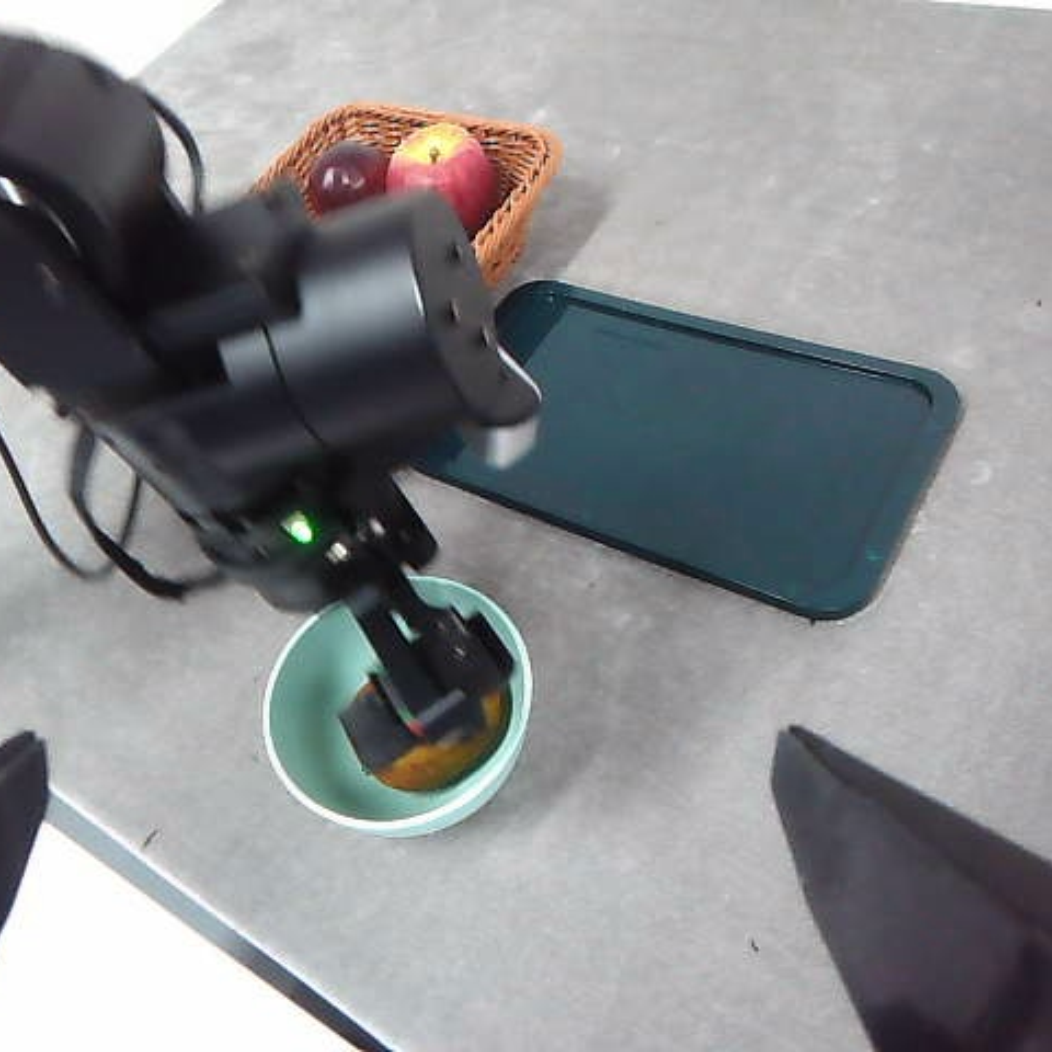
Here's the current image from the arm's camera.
Width-wise, the dark teal plate comes in at 0.224 m.
In this photo, of the bowl and the dark teal plate, the more distant one is the dark teal plate.
